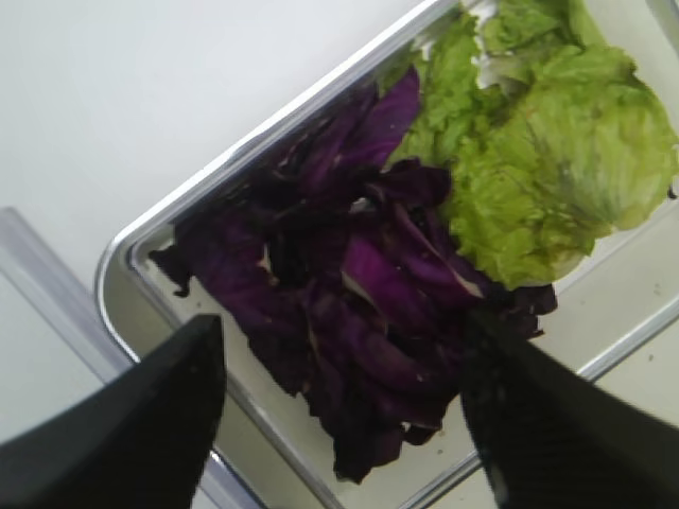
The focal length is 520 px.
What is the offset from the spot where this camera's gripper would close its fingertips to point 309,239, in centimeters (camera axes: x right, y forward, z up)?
(-1.3, 7.5, 2.4)

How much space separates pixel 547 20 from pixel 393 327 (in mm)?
130

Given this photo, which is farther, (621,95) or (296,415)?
(296,415)

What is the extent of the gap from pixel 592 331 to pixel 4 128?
253 millimetres

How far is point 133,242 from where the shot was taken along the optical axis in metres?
0.167

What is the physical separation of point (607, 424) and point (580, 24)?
0.167 metres

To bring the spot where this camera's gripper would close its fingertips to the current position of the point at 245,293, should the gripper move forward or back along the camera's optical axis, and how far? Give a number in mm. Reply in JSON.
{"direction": "forward", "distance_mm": 71}

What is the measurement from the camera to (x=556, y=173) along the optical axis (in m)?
0.202

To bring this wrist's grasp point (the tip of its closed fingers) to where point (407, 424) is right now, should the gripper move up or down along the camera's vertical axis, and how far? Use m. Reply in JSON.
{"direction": "down", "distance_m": 0.047}

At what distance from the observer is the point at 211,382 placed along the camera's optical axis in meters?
0.109

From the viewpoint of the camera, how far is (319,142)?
7.43 inches

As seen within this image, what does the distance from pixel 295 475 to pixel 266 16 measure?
7.46 inches

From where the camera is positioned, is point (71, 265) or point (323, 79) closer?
point (323, 79)

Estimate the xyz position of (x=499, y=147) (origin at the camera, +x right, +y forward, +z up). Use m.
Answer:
(0.059, 0.194, 0.030)

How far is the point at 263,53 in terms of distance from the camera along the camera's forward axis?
0.202 m

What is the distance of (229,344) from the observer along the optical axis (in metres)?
0.216

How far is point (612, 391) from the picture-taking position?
0.766 feet

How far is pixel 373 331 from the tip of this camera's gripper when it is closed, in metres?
0.079

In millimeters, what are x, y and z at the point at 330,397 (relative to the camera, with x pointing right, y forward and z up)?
(-4, 198, -64)

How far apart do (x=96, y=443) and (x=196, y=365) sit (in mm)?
32

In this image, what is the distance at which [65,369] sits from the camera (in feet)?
0.699

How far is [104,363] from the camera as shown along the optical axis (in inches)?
8.42

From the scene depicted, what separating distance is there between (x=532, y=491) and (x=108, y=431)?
0.211 feet

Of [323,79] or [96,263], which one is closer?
[323,79]

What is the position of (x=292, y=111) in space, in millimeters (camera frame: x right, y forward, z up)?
(-17, 180, 41)
